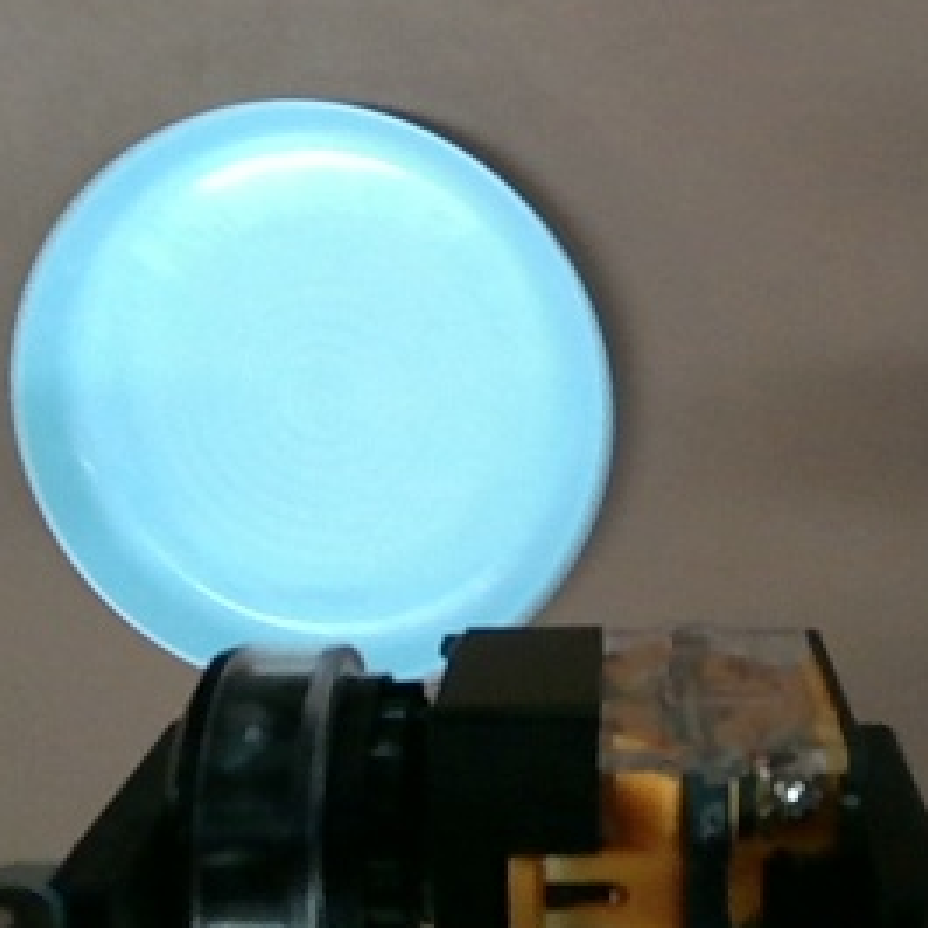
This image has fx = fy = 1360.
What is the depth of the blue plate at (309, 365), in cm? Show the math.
Actual size ≈ 18.6 cm
Edge pixels: (11, 364), (612, 405)
Size in pixels = √((612 − 11)² + (405 − 364)²) = 602 px
Distance = focal length × actual size / size in pixels = 1360 × 18.6 / 602 = 42.0 cm
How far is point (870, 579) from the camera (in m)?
0.425
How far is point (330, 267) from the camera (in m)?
0.415
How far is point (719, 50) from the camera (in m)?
0.404
